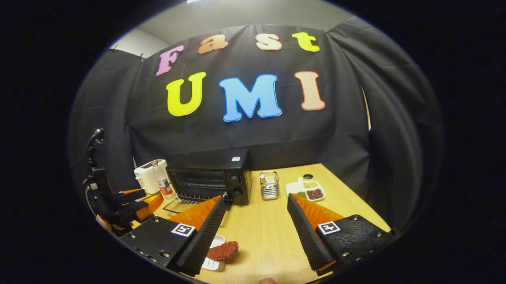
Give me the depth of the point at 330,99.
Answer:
approximately 67.1 cm
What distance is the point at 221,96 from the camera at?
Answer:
approximately 72.6 cm
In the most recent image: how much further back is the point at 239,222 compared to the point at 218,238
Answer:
approximately 7.4 cm
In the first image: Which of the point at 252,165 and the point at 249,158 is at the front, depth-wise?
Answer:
the point at 249,158
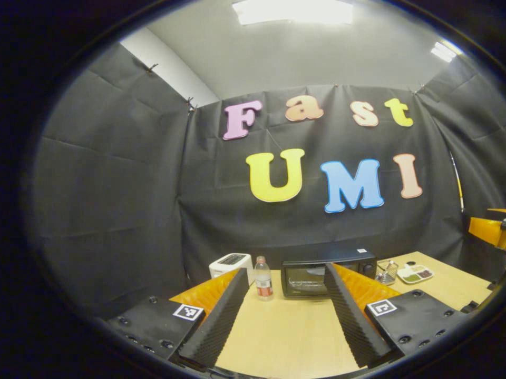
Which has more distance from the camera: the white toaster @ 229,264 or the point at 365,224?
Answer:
the point at 365,224
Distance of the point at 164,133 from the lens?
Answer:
approximately 100.6 cm
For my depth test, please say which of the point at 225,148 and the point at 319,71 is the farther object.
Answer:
the point at 319,71
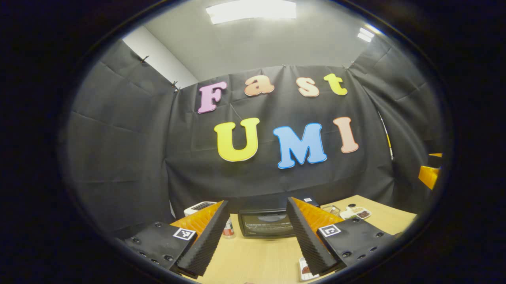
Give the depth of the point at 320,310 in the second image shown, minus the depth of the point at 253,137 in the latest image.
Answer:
-49.2 cm
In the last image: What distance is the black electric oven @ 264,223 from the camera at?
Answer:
approximately 45.6 cm
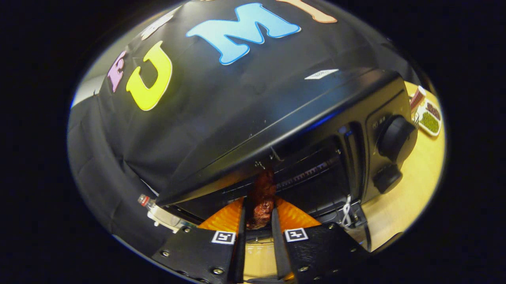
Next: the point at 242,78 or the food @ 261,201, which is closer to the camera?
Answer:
the food @ 261,201
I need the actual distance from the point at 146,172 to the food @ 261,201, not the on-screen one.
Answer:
approximately 86.0 cm
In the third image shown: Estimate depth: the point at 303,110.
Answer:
approximately 91.9 cm
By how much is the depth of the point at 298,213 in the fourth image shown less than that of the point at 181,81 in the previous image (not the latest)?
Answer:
171.9 cm
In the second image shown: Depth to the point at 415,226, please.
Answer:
approximately 66.2 cm
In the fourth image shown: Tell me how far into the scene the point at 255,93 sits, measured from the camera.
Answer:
approximately 39.1 cm
